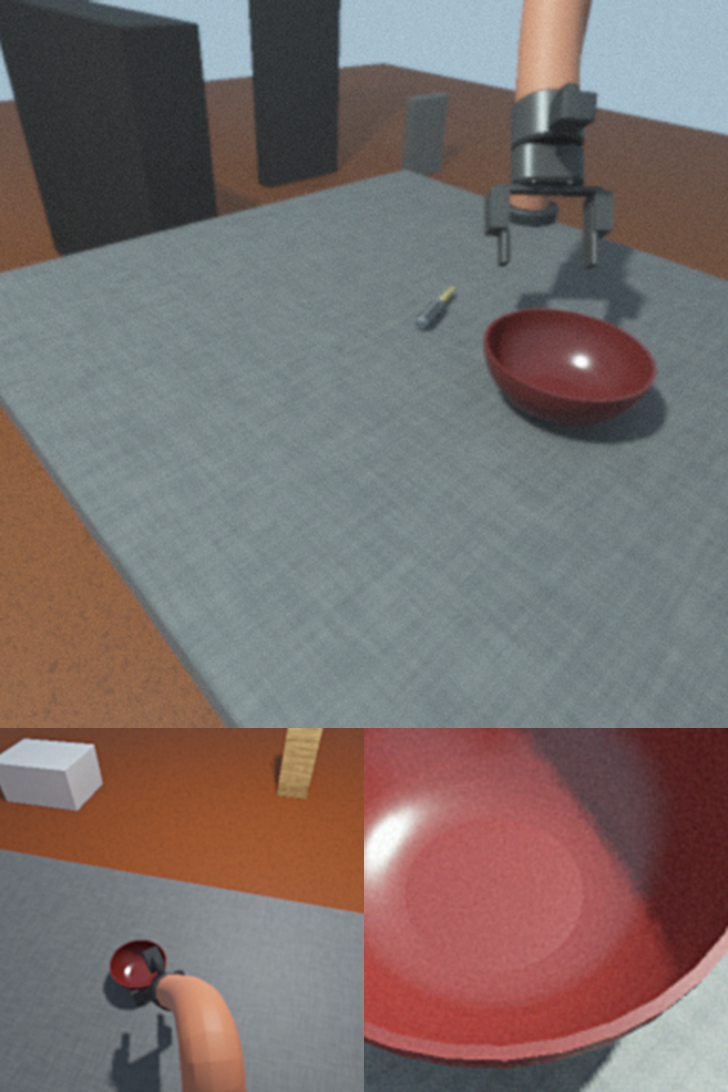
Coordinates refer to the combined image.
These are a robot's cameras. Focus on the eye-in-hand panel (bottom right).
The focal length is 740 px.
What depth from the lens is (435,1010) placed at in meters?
0.197

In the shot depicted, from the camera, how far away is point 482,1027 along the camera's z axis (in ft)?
0.632

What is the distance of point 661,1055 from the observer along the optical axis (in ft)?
0.673

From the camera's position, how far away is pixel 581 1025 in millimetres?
186
